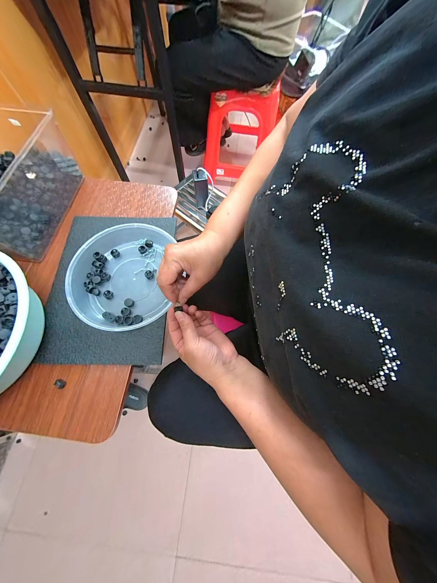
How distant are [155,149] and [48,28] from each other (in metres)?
0.650

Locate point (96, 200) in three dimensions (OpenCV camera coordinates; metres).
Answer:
(-0.328, -0.243, 0.526)

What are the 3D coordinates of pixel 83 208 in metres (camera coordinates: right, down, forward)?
(-0.352, -0.217, 0.511)

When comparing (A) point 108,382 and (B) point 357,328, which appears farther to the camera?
(A) point 108,382

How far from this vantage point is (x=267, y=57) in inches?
30.34

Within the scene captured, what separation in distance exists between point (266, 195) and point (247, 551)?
3.572 ft

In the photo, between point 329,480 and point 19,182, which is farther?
point 19,182

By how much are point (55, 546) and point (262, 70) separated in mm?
2078

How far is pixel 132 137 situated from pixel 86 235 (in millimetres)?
1406

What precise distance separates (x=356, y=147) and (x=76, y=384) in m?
0.523

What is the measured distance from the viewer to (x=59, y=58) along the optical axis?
34.68 inches

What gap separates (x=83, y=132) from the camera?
1.053 metres

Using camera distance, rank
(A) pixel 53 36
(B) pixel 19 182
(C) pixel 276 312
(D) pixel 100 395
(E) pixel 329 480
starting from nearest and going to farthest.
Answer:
(C) pixel 276 312, (E) pixel 329 480, (D) pixel 100 395, (B) pixel 19 182, (A) pixel 53 36

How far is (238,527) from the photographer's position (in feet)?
2.165

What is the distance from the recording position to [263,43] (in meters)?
0.746

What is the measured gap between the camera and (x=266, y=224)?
7.70 inches

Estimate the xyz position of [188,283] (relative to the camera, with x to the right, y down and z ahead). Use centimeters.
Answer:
(-4.4, -1.2, 28.9)

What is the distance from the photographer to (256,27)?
0.721m

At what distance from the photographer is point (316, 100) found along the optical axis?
184 mm

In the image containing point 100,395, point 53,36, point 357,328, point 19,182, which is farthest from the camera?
point 53,36

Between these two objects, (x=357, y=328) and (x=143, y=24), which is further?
(x=143, y=24)

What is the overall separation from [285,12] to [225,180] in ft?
2.106

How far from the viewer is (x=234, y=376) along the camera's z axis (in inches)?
10.64
